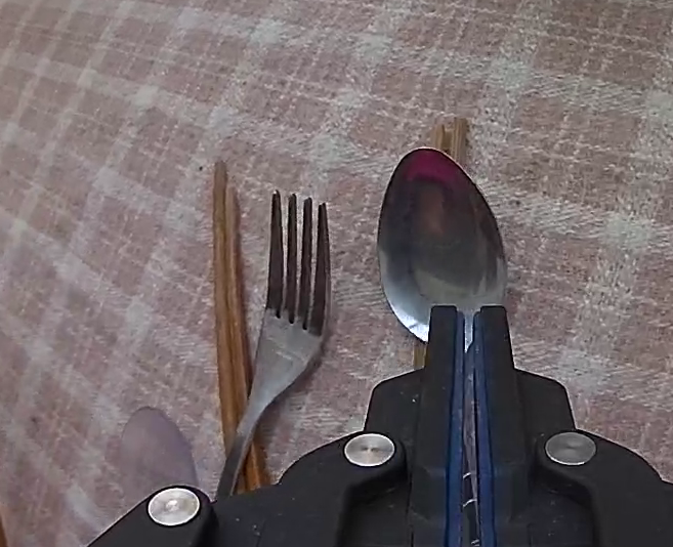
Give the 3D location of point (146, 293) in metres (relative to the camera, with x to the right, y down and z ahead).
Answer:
(-0.070, 0.009, 0.224)

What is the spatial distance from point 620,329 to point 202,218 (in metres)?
0.142

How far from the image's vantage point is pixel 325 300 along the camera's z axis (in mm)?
186

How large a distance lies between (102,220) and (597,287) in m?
0.187

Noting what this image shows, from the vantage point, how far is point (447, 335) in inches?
4.25

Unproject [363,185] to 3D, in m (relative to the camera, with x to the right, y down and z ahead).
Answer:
(0.008, -0.027, 0.192)

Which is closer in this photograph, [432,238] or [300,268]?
[432,238]

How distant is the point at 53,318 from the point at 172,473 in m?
0.089

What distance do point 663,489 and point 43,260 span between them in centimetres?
25.6

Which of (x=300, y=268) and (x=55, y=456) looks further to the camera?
(x=55, y=456)

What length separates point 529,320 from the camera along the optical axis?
6.35 inches

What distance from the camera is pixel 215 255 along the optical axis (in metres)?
0.209

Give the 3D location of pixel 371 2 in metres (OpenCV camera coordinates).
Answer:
(0.010, -0.095, 0.208)

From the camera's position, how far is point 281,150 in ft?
0.689

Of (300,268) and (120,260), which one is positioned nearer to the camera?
(300,268)

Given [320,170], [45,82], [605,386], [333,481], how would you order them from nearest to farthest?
[333,481] → [605,386] → [320,170] → [45,82]

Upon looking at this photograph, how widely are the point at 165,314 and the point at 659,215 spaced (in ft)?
0.534

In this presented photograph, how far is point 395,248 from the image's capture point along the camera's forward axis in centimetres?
16.9

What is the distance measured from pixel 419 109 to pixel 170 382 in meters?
0.124

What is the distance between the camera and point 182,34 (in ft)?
0.816

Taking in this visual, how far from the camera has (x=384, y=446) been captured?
8.3 cm

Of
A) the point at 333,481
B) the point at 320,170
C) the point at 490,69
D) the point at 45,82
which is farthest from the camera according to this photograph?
the point at 45,82

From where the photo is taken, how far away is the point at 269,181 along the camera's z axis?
21.0 cm
